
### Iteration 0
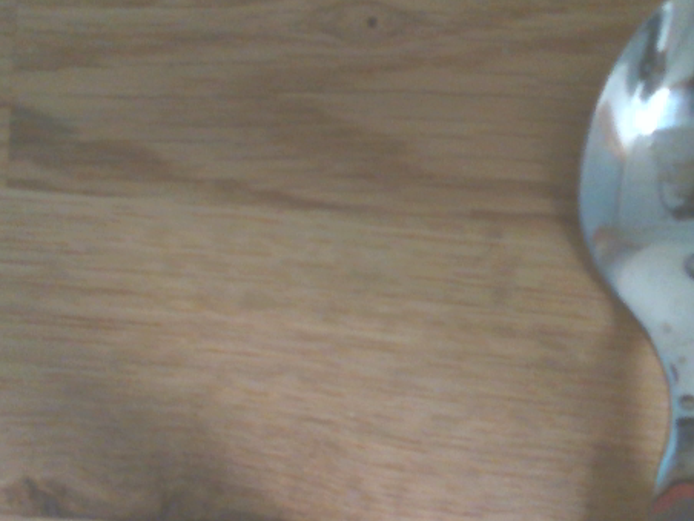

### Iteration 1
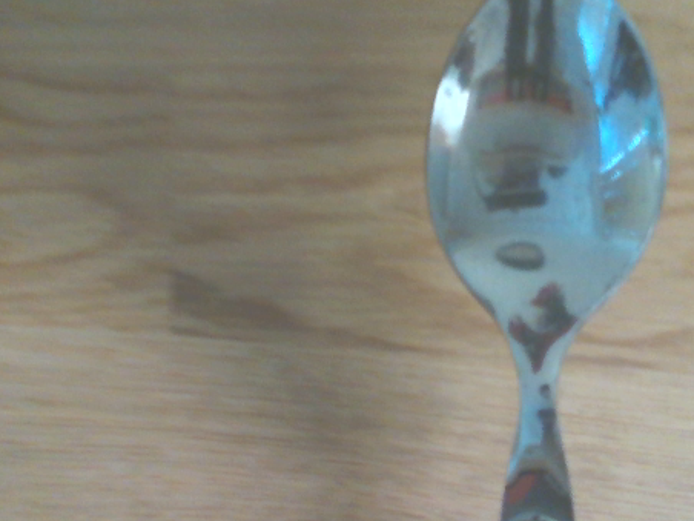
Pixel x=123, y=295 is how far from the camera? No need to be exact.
The camera is 7 inches from pixel x=123, y=295.

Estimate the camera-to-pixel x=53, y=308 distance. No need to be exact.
About 7 inches from the camera.

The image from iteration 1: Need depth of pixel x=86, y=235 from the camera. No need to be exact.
7 inches, roughly.

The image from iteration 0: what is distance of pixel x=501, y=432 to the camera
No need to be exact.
Roughly 6 inches from the viewpoint.

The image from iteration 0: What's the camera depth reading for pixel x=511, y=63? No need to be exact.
6 inches from the camera.

